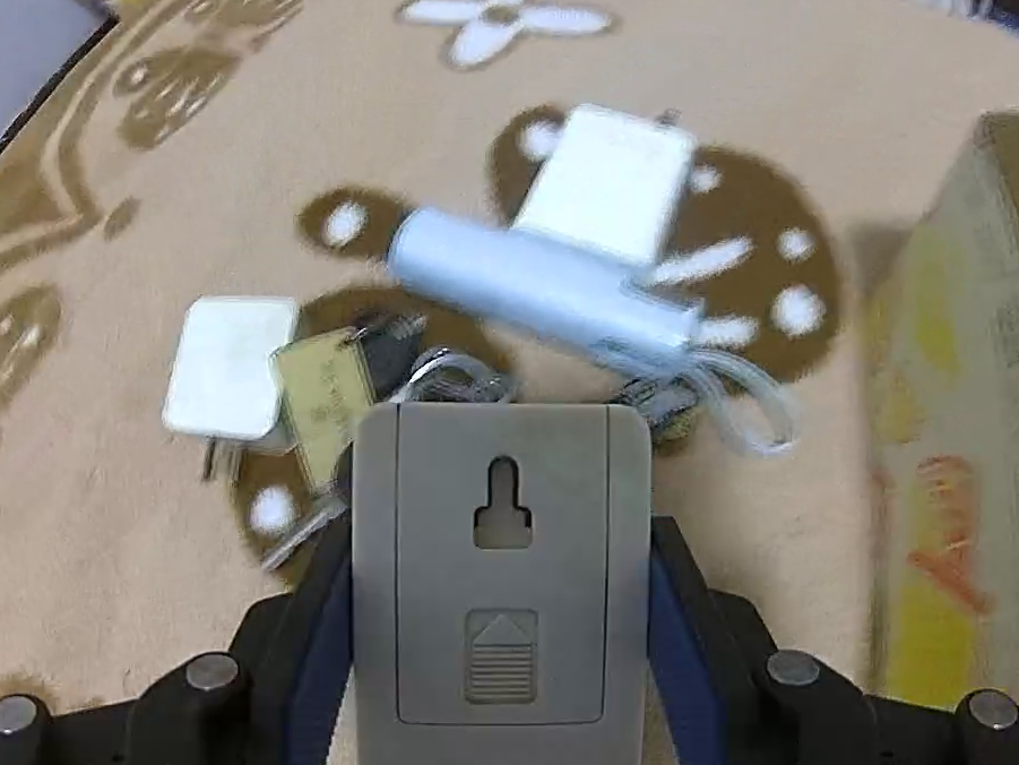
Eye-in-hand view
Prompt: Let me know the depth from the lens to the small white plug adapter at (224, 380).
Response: It's about 23.1 cm away.

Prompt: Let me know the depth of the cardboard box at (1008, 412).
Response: It's about 13.2 cm away.

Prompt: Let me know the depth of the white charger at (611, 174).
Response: It's about 25.0 cm away.

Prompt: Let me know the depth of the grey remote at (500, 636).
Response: It's about 10.3 cm away.

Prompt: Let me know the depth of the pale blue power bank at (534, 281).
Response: It's about 23.7 cm away.

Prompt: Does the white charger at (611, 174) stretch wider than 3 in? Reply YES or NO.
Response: NO

